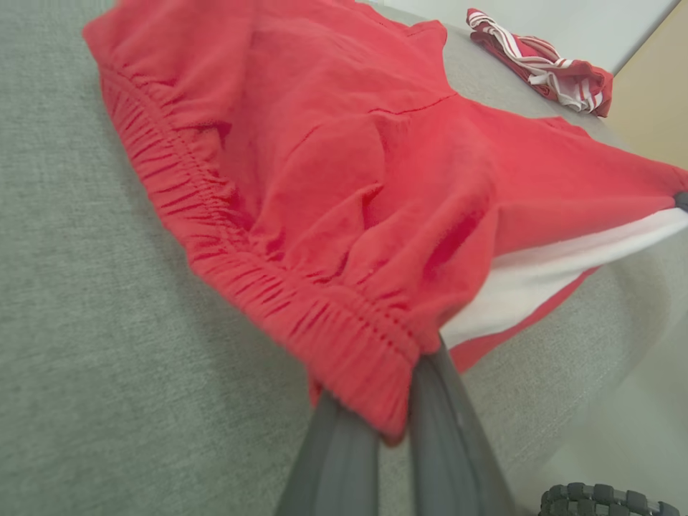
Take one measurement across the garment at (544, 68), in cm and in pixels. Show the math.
Physical size ~ 20.0 cm
Opposite edges: (472, 33), (610, 101)
Size in pixels = sqrt((610 - 472)**2 + (101 - 33)**2) = 154 px
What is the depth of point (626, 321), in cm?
27.3
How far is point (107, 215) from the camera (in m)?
0.127
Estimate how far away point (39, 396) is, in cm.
9.5
